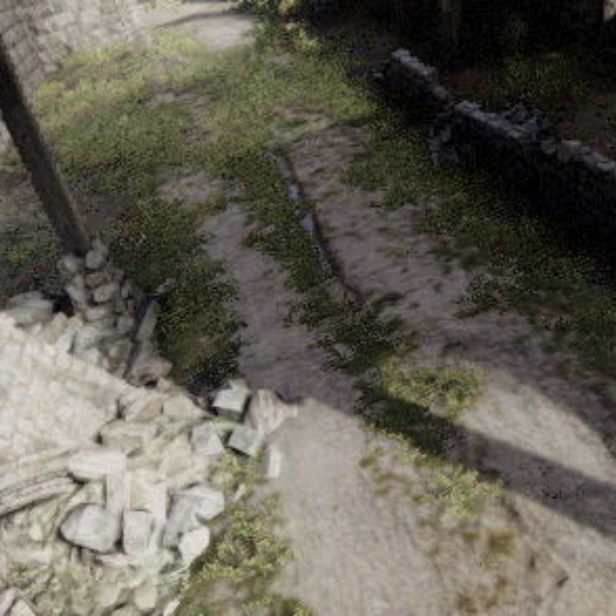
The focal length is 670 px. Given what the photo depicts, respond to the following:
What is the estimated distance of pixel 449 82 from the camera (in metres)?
13.7

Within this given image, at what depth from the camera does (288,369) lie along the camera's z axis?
282 inches

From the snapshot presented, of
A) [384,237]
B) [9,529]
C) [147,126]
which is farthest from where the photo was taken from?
[147,126]

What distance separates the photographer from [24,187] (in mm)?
14407

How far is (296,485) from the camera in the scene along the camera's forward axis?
5733 mm

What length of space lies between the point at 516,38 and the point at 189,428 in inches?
437

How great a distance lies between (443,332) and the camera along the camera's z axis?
7174 millimetres

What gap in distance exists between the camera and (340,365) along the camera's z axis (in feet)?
23.1

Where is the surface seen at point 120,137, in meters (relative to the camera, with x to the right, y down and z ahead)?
(-4.04, -3.56, 14.59)

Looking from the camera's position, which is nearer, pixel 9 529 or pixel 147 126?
pixel 9 529

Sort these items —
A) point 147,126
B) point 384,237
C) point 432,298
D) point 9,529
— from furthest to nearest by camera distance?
point 147,126 > point 384,237 > point 432,298 > point 9,529

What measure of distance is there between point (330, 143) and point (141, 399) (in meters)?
7.00

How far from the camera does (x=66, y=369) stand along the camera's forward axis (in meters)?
6.81

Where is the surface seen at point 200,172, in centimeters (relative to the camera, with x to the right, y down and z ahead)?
(-201, -239, 1251)

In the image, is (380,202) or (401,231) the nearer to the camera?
(401,231)

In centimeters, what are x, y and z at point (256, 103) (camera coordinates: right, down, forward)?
(-109, -406, 1414)

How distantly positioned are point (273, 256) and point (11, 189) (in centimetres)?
802

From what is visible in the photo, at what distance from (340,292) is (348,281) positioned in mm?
237

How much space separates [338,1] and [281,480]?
18.0 m

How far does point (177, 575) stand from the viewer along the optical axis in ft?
17.7

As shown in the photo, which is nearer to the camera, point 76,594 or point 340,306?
point 76,594

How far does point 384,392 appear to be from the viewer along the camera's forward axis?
21.3 ft

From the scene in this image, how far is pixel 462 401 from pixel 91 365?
3857 mm
